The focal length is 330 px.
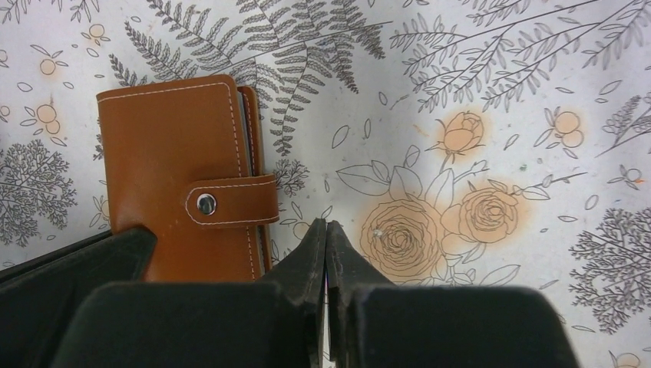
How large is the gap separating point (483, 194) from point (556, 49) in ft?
0.23

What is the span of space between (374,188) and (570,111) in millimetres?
92

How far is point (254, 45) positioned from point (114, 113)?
0.07 m

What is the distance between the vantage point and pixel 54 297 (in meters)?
0.13

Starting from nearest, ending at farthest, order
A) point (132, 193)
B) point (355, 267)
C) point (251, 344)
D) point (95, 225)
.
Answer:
point (251, 344), point (355, 267), point (132, 193), point (95, 225)

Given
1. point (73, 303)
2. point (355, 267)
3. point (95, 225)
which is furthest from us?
point (95, 225)

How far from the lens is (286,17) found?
0.505 feet

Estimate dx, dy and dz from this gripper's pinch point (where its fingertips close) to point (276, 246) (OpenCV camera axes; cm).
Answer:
(-2.5, 1.1, 1.8)

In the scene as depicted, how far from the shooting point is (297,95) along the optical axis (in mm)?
157

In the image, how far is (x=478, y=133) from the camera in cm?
15.0

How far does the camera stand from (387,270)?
16.2cm

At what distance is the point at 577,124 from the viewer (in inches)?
5.68

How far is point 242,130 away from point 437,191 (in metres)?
0.09

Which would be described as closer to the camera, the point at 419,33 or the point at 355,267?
the point at 355,267

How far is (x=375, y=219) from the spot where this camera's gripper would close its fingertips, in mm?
26

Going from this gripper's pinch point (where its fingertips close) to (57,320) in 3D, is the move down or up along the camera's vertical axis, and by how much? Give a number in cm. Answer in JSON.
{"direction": "down", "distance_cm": 3.4}

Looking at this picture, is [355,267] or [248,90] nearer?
[355,267]

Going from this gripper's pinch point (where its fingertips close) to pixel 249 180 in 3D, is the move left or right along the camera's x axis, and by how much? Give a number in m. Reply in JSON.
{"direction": "left", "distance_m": 0.033}

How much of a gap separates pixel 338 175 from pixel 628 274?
139 mm

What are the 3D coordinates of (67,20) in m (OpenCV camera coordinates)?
(-0.132, -0.085, 0.167)

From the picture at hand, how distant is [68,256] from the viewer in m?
0.14

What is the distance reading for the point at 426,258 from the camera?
0.522 feet

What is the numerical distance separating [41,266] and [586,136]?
0.24 metres

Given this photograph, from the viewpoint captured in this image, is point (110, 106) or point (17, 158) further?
point (17, 158)

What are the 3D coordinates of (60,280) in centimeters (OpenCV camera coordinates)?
(-10.8, 3.7, 13.2)

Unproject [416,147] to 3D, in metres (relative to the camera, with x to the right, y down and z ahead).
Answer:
(0.041, -0.019, 0.154)

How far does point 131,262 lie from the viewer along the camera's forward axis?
0.507 feet
